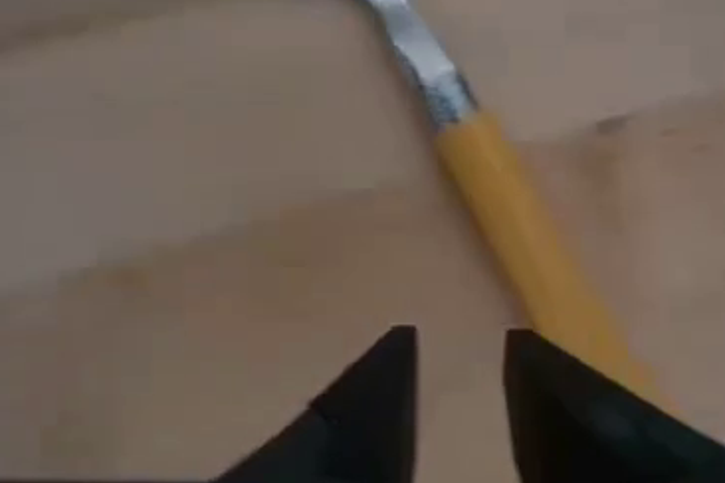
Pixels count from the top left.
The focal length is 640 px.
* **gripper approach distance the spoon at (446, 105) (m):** 0.06
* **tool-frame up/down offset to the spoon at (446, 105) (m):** up by 0.04
